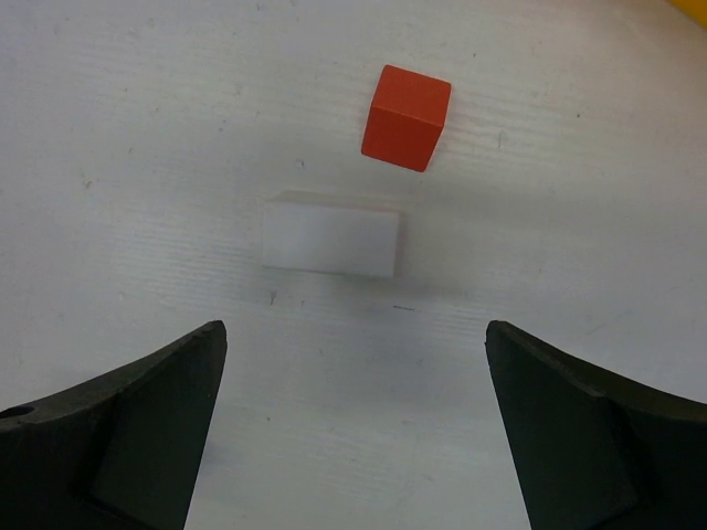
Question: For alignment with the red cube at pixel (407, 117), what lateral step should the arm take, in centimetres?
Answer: 1.9 to the right

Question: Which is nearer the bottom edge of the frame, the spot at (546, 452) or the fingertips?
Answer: the spot at (546, 452)

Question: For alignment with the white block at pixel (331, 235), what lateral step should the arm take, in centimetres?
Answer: 1.2 to the left

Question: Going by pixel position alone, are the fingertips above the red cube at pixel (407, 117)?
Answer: no

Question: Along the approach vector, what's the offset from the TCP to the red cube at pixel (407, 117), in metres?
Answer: 0.073

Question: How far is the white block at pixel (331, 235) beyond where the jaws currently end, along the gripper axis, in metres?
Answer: 0.052

